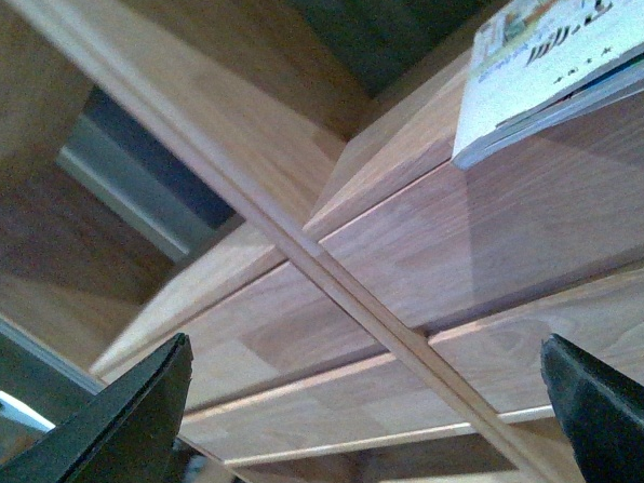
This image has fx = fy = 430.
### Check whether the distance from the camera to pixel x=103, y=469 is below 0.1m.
yep

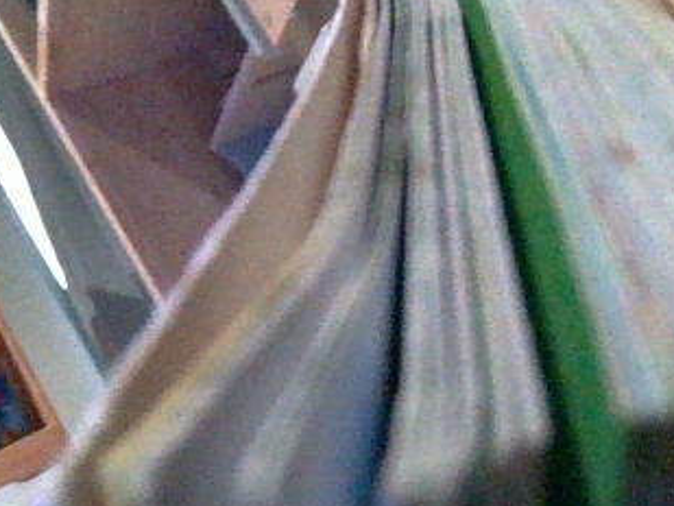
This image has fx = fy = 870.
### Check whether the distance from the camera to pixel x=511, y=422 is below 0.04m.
nope

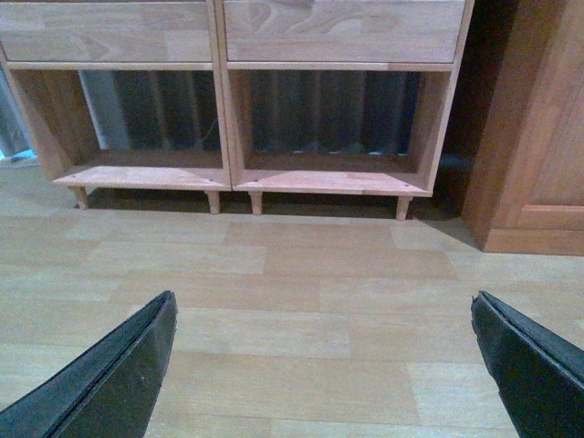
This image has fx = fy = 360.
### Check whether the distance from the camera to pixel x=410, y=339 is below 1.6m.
yep

